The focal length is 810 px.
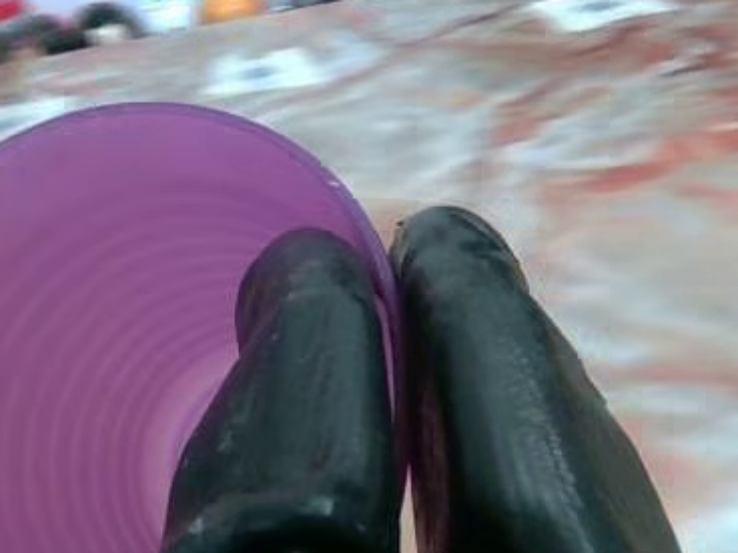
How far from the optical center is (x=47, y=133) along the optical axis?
11.2 centimetres

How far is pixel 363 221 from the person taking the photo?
0.10m

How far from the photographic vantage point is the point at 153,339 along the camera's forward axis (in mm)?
136

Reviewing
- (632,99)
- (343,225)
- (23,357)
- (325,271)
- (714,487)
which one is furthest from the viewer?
(632,99)

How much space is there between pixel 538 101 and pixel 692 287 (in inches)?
8.60

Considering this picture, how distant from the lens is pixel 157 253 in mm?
129

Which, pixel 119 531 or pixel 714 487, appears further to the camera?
pixel 714 487

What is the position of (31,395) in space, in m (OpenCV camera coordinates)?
(-0.052, 0.019, 0.124)

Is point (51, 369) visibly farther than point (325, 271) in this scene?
Yes

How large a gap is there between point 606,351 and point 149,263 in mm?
200

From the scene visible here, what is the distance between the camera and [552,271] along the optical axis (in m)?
0.34

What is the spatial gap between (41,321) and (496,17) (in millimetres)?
620

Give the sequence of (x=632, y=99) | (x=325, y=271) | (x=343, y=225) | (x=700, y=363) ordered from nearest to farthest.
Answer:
(x=325, y=271), (x=343, y=225), (x=700, y=363), (x=632, y=99)

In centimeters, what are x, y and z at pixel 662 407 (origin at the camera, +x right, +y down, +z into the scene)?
(9.4, 4.2, 26.2)

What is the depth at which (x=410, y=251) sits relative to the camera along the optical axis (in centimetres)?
8.9

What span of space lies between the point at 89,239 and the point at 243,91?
0.52m

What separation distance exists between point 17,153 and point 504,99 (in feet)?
1.41

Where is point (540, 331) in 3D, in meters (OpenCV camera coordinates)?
(0.015, 0.005, 0.072)

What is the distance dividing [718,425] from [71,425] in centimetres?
20.0

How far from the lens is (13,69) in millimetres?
837

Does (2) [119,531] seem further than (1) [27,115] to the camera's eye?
No

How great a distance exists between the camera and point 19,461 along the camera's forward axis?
0.395 ft

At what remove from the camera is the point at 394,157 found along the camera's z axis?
463mm
